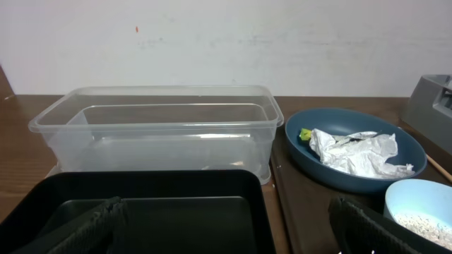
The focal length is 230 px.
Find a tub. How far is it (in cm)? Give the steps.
Position in the image: (159, 127)
Edge pixels: (32, 120), (274, 135)
Size in the image = sqrt((274 - 32)^2 + (135 - 120)^2) = 242 px
Real size ≈ 31.2 cm
Depth = focal length * real size / size in the image = 230 * 31.2 / 242 = 29.7 cm
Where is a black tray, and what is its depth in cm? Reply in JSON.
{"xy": [156, 211], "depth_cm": 29.2}
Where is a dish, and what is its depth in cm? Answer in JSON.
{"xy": [326, 176], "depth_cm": 31.8}
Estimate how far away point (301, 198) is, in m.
0.31
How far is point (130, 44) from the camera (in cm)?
54.9
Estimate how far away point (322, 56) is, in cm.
57.4
